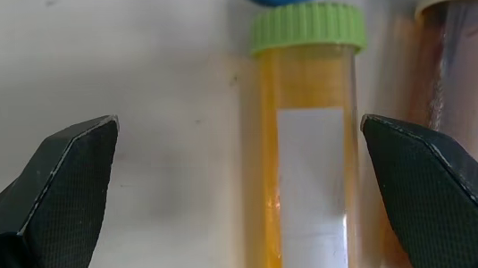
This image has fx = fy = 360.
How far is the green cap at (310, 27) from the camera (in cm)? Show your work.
True size ≈ 3.7 cm
Endpoints: (252, 29), (364, 26)
Size in pixels = √((364 − 252)² + (29 − 26)²) = 112 px
Distance = focal length × true size ÷ size in pixels = 360 × 3.7 ÷ 112 = 11.9 cm
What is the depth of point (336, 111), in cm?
11.0
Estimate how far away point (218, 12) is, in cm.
13.6
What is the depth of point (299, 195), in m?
0.11
